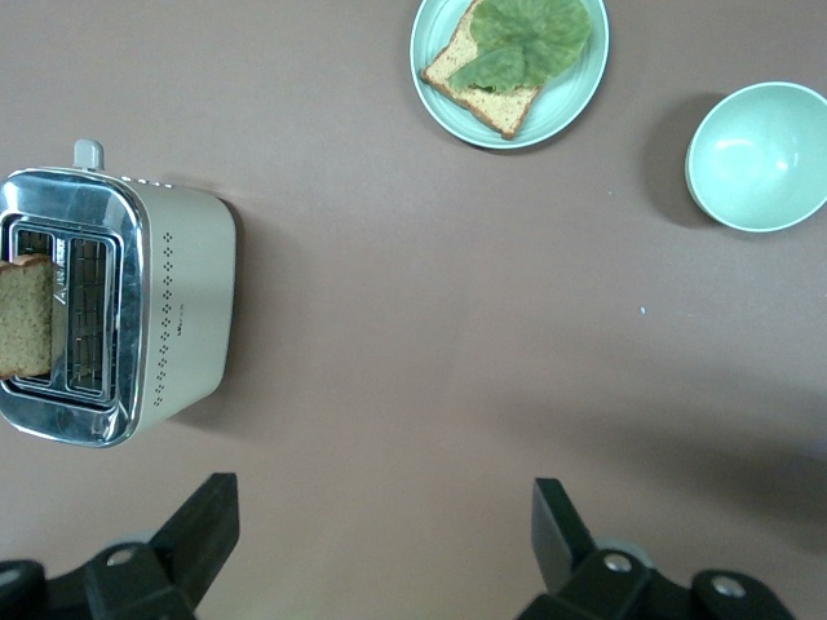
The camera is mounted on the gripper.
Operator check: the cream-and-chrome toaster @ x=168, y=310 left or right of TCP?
left
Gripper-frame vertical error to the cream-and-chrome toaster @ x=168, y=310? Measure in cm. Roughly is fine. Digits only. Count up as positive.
4
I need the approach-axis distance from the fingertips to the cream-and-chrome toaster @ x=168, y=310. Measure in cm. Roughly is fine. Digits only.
31
